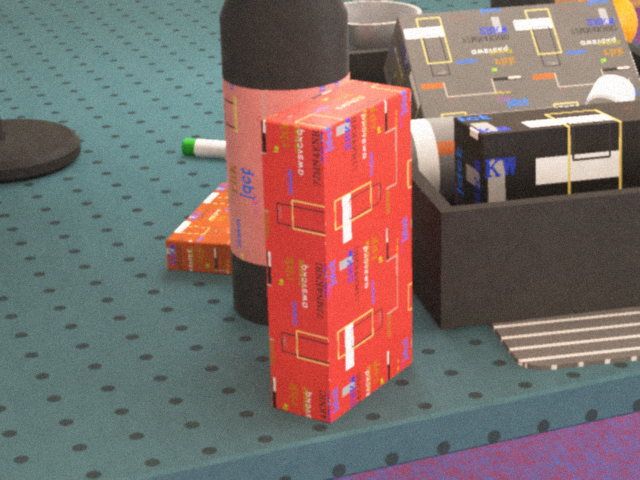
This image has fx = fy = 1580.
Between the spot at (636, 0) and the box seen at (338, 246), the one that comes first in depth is the box seen at (338, 246).
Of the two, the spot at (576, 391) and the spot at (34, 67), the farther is the spot at (34, 67).
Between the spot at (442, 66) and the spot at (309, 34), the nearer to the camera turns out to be the spot at (309, 34).
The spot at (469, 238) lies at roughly 93.0 cm from the camera.
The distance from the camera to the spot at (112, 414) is 86.2 cm.
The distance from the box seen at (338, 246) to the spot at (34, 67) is 81.0 cm.
